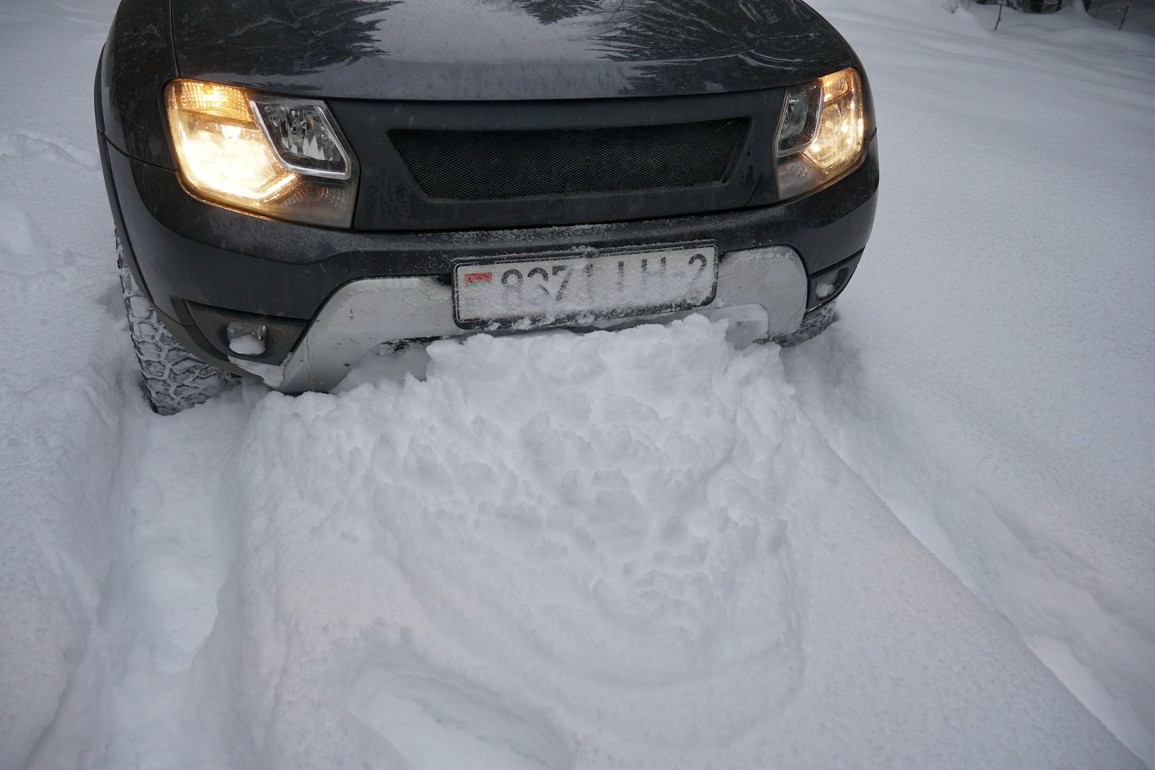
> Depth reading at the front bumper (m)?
Approx. 1.73 m
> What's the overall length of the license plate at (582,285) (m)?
Approx. 0.53 m
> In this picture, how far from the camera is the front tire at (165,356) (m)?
Approx. 2.03 m
